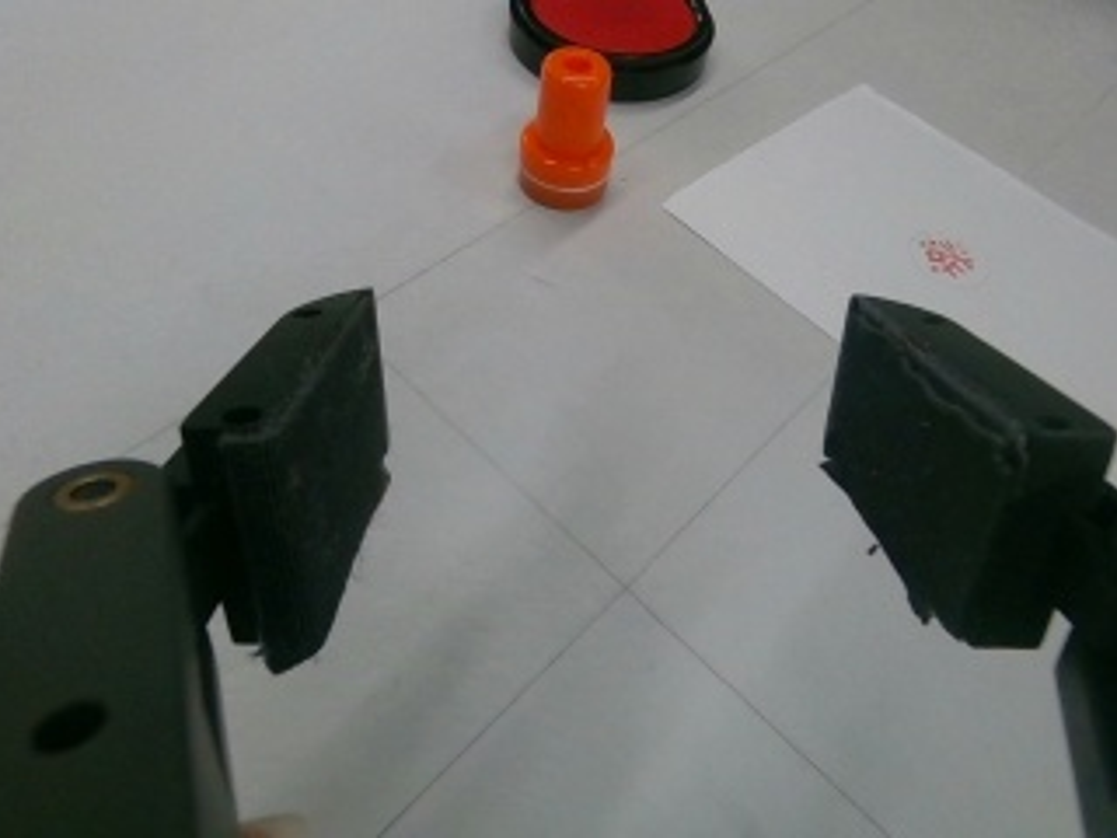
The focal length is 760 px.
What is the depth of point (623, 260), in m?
0.203
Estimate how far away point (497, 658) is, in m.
0.141
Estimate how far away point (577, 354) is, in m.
0.183
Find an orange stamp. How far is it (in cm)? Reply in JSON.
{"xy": [570, 130], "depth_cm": 19.5}
